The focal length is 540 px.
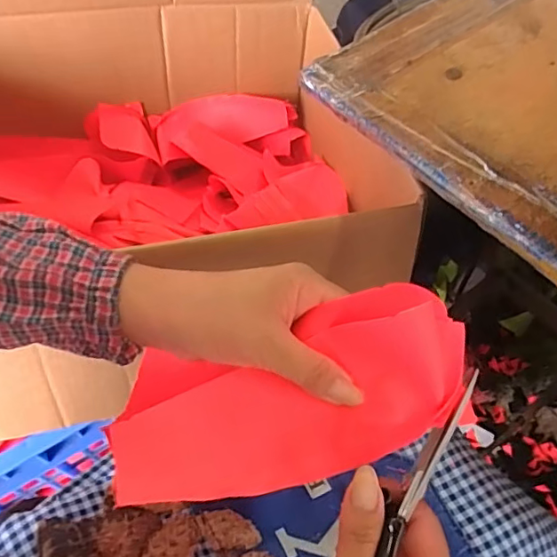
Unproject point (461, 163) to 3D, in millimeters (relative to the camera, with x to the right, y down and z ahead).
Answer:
(132, -83, 387)

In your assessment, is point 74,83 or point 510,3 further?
point 74,83

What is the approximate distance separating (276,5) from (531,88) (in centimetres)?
38.2

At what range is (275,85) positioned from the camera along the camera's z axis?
0.758m

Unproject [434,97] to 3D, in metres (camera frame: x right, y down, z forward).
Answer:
(0.125, -0.145, 0.428)

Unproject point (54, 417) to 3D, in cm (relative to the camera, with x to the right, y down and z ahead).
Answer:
(-20.0, 12.4, 48.9)

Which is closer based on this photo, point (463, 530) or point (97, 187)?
point (463, 530)

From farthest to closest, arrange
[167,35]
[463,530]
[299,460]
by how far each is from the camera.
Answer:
[167,35] → [463,530] → [299,460]

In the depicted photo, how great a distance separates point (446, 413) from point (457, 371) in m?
0.023

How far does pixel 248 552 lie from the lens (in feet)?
1.348

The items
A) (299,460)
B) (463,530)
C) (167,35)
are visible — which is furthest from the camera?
(167,35)

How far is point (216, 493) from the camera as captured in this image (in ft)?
0.969

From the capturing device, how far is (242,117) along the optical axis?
0.757 metres

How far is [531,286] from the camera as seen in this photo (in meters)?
1.033

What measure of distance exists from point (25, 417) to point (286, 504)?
0.242m

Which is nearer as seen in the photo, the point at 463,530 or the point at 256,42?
the point at 463,530

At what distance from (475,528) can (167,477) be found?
9.10 inches

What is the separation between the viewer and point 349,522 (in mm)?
264

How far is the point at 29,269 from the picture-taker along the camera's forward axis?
30.7 centimetres

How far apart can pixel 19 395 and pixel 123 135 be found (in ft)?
1.311

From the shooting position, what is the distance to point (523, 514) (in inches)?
15.62

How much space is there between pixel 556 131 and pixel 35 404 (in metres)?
0.479

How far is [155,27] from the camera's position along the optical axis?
0.688 meters
